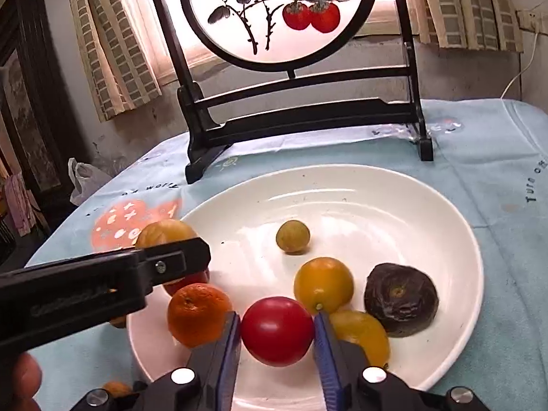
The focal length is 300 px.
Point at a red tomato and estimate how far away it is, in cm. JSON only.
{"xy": [276, 327], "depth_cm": 10.9}
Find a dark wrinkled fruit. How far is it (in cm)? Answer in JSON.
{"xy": [402, 297], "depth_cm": 15.6}
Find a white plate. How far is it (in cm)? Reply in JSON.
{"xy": [367, 217], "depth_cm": 25.3}
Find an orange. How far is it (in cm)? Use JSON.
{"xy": [196, 310], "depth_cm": 17.3}
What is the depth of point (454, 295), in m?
0.16
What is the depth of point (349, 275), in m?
0.17
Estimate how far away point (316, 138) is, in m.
0.44
